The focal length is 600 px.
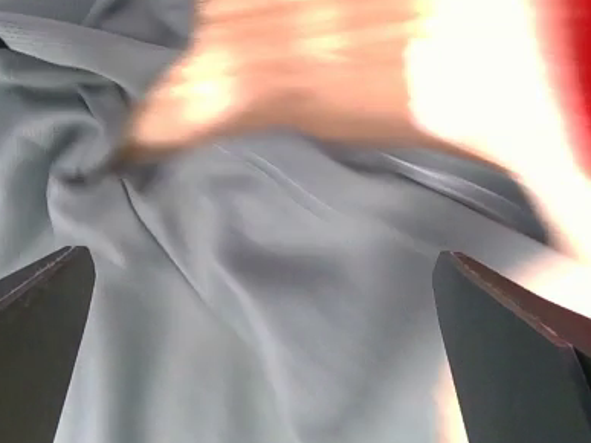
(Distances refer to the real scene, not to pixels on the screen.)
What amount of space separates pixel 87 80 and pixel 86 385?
0.425 ft

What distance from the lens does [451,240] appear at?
0.203m

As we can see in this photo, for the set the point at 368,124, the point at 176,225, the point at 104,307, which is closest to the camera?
the point at 368,124

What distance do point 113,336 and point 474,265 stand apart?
159mm

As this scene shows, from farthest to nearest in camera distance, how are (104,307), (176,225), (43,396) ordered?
(104,307) → (176,225) → (43,396)

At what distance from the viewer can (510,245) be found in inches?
7.93

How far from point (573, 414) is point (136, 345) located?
0.188 metres

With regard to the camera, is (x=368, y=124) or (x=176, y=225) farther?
(x=176, y=225)

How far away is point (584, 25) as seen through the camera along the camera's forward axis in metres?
0.168

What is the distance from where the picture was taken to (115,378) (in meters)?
0.247

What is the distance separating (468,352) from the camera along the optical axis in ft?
0.416

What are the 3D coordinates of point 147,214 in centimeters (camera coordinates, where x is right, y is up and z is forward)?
(-5.2, 0.3, 20.8)

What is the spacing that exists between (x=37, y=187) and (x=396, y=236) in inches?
5.04

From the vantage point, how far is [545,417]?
92 millimetres

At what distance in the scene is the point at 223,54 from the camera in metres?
0.180

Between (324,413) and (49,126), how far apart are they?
142 millimetres

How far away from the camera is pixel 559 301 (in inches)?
8.26

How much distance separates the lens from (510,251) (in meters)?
0.203

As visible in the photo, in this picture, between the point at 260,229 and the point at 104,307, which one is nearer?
the point at 260,229

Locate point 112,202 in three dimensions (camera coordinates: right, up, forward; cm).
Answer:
(-6.5, 0.7, 20.8)

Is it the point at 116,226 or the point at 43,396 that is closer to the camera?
the point at 43,396

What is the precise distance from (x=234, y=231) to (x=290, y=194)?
0.97 inches

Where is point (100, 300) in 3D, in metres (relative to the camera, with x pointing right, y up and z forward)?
(-0.075, -0.030, 0.229)
